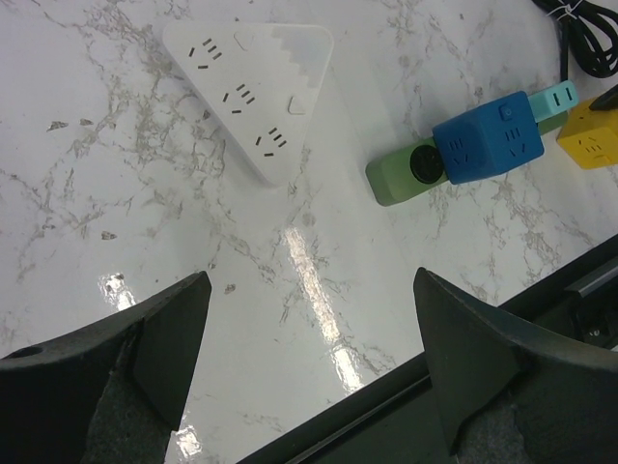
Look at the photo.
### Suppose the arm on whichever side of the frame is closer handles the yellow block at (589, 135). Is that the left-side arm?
No.

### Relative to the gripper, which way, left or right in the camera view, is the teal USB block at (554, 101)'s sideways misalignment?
Right.

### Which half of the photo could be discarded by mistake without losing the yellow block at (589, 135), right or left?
Left.

